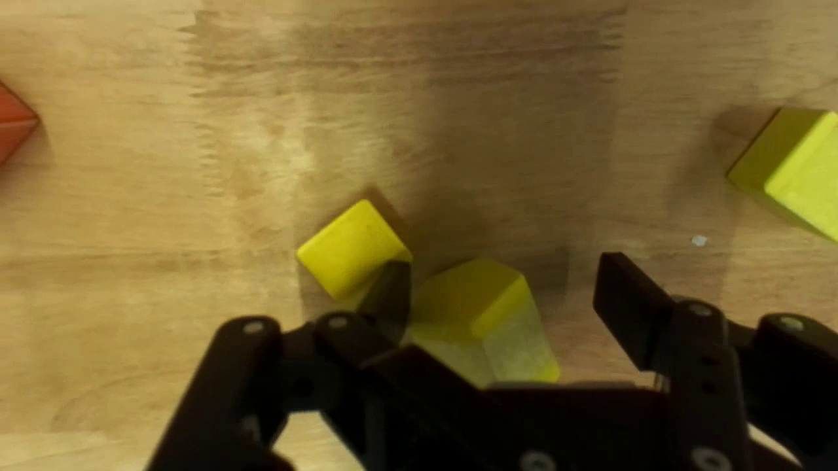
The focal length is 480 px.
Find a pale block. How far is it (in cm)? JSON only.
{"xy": [805, 170], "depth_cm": 14.3}
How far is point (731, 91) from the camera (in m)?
0.15
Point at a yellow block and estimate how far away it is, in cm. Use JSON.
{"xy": [478, 314], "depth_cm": 13.4}
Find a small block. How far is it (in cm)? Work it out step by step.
Pixel: (353, 252)
Endpoints: (318, 282), (390, 226)
Apparent size = sqrt((390 - 318)**2 + (282 - 226)**2) = 91 px
Actual size ~ 3.0 cm
Distance = focal length * actual size / apparent size = 480 * 3.0 / 91 = 15.8 cm
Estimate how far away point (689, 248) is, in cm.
17.3
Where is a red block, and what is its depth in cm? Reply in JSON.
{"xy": [13, 124], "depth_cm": 14.4}
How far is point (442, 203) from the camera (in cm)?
16.5
